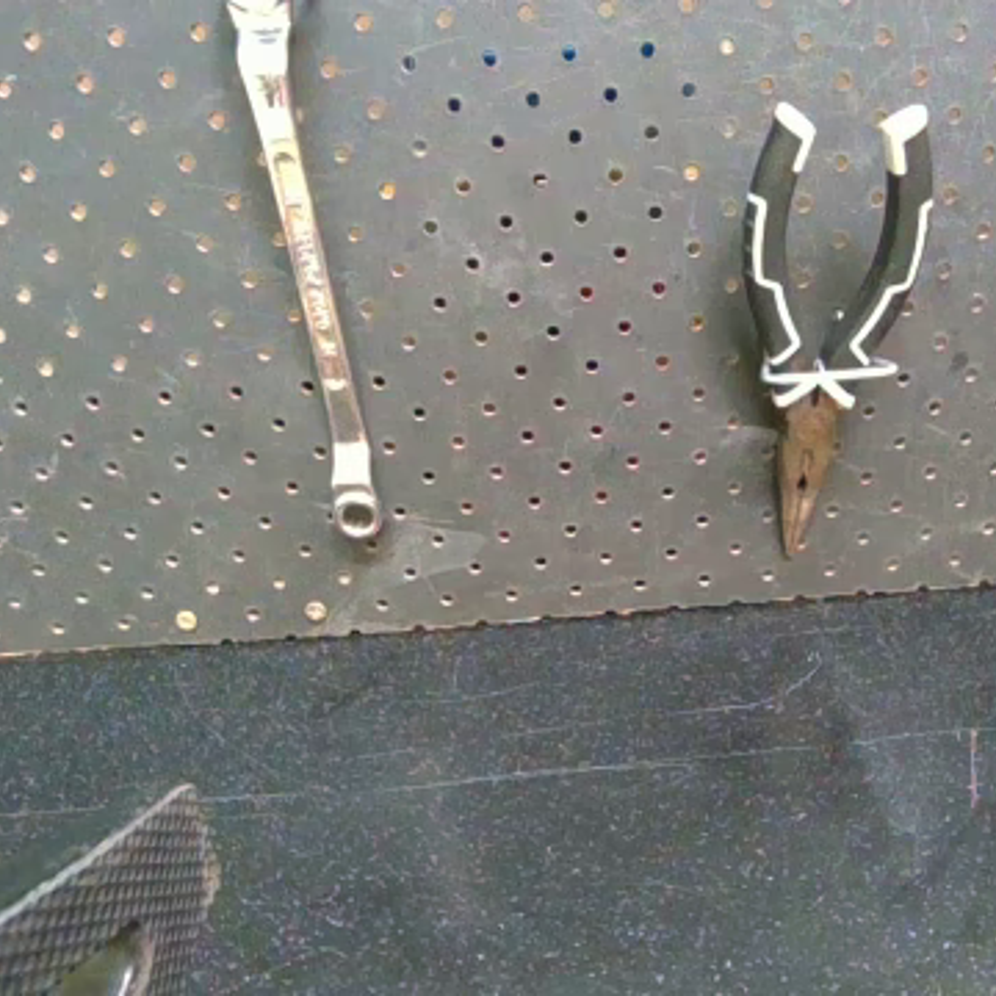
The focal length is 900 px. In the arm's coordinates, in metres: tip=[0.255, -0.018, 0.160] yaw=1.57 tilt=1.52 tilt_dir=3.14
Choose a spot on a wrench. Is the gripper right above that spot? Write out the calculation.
Wrench: at (266, 92)
Where the gripper would land: below the picture
Offset right in the picture ≈ -0.122 m
Offset up in the picture ≈ 0.227 m
Picture right, in the arm's axes = (cos(yaw), sin(yaw)) = (cos(1.57), sin(1.57)) = (0.001, 1.000)
Picture up, in the arm's axes = (-sin(yaw), cos(yaw)) = (-1.000, 0.001)
Move = offset right · picture right + offset up · picture up = -0.122 · (0.001, 1.000) + 0.227 · (-1.000, 0.001) = (-0.227, -0.122) m
Goal = tip + move = (0.255, -0.018) + (-0.227, -0.122) = (0.028, -0.140) m
Distance to move = √((-0.227)² + (-0.122)²) = 0.258 m
Lined up (within 0.02 m)? 0.258 ≥ 0.02, so no
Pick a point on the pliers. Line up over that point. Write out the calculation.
Pliers: at (814, 372)
Where the gripper would land: below the picture
Offset right in the picture ≈ 0.052 m
Offset up in the picture ≈ 0.234 m
Picture right, in the arm's axes = (cos(yaw), sin(yaw)) = (cos(1.57), sin(1.57)) = (0.001, 1.000)
Picture up, in the arm's axes = (-sin(yaw), cos(yaw)) = (-1.000, 0.001)
Move = offset right · picture right + offset up · picture up = 0.052 · (0.001, 1.000) + 0.234 · (-1.000, 0.001) = (-0.234, 0.052) m
Goal = tip + move = (0.255, -0.018) + (-0.234, 0.052) = (0.021, 0.034) m
Distance to move = √((-0.234)² + 0.052²) = 0.240 m
Lined up to begin with (within 0.02 m)? 0.240 ≥ 0.02, so no
